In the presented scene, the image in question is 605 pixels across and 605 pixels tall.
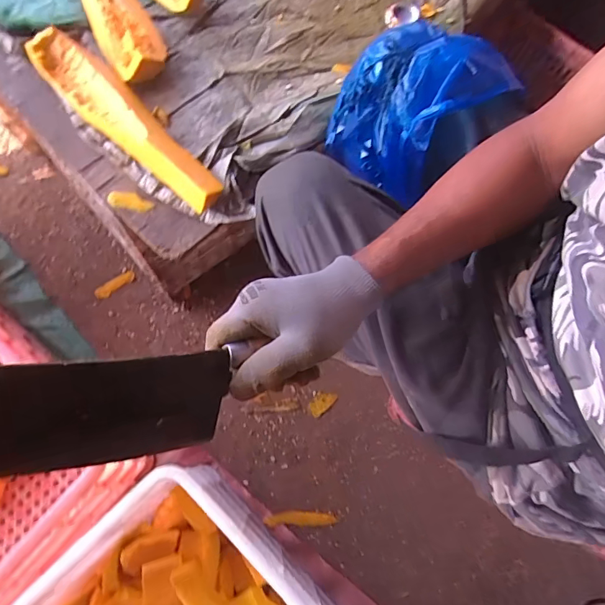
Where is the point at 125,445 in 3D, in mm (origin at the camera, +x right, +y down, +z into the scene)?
(-120, 96, 296)

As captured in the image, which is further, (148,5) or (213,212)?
(148,5)

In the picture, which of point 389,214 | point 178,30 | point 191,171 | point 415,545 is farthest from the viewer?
point 415,545

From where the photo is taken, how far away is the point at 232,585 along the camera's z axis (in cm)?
65.4

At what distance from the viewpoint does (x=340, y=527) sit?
2.630 feet

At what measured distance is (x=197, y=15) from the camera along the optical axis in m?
0.71

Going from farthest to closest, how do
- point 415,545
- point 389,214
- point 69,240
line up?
1. point 69,240
2. point 415,545
3. point 389,214

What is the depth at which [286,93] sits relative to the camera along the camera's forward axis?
681 mm

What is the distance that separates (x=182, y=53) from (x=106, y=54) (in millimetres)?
113

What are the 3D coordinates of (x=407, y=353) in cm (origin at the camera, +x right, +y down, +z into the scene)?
(10.4, 5.0, 43.7)

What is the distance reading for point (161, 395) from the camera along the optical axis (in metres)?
0.30

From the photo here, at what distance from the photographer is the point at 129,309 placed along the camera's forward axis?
0.91 meters

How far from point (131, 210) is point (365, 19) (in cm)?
52.8

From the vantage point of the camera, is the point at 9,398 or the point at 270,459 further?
the point at 270,459

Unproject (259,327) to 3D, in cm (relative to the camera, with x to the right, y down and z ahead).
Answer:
(-3.1, 1.9, 32.3)

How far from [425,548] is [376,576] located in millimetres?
102

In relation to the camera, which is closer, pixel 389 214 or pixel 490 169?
pixel 490 169

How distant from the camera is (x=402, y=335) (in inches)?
17.34

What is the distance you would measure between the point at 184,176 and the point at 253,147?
11.4cm

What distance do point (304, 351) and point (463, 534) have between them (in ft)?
2.31

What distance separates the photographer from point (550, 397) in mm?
395

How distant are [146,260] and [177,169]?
0.623 ft

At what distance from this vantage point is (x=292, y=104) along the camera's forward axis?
66.8 centimetres
